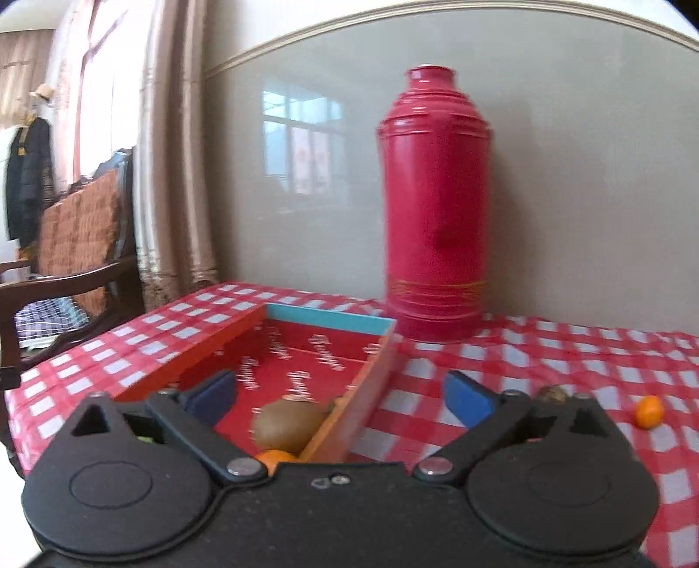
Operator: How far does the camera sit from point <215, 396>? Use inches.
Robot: Approximately 4.3 in.
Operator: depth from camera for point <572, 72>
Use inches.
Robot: Approximately 12.2 in.
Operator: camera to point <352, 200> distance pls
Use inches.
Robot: Approximately 21.9 in.
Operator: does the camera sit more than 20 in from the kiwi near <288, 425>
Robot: No.
